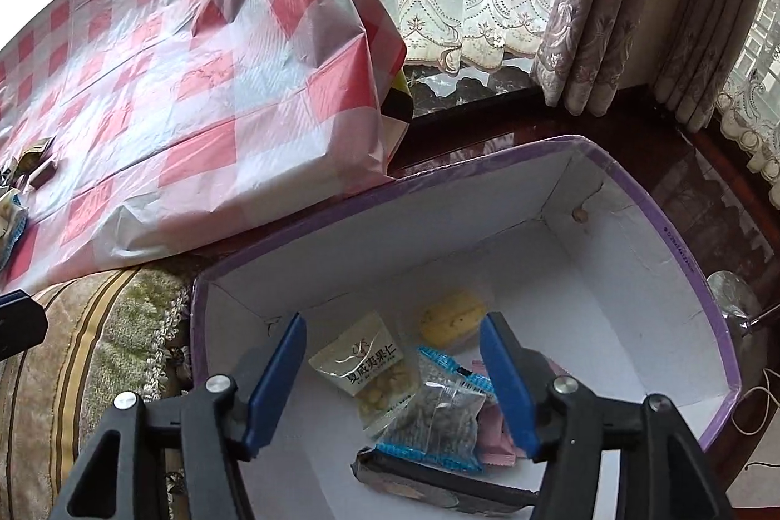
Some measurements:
If the robot picked up the dark bar and carried it over to the yellow snack, would it move up or down in the image?
a: down
b: up
b
To be centred horizontally in the shot, must the purple-rimmed white box @ (667, 239) move to the right or to the left?
a: right
b: left
b
Left or right: which way does the purple-rimmed white box @ (667, 239) travel to reach the blue-edged packet @ (439, 423) in this shot?
a: left
b: right
a
Compared with the purple-rimmed white box @ (667, 239), which side is the yellow snack on in the image, left or right?
a: left
b: right
a
State whether the nut packet @ (366, 367) lies to the right or left of the purple-rimmed white box @ (667, 239) as seen in the image.
a: left
b: right
a
Taking the purple-rimmed white box @ (667, 239) as the fixed target, in which direction, right or left, must the dark bar travel within the frame?
a: right
b: left
a
